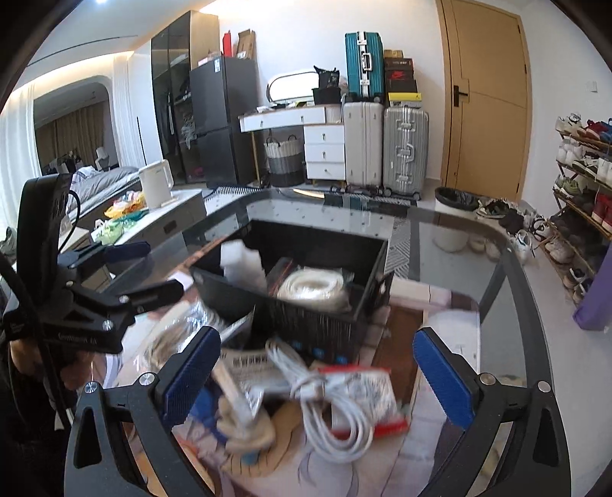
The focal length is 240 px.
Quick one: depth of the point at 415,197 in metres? Approx. 1.72 meters
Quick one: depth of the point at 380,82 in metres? Approx. 1.34 meters
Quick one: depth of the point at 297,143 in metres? Approx. 1.94 meters
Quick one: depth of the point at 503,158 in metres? Approx. 1.57 meters
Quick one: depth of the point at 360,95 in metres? Approx. 1.44 meters
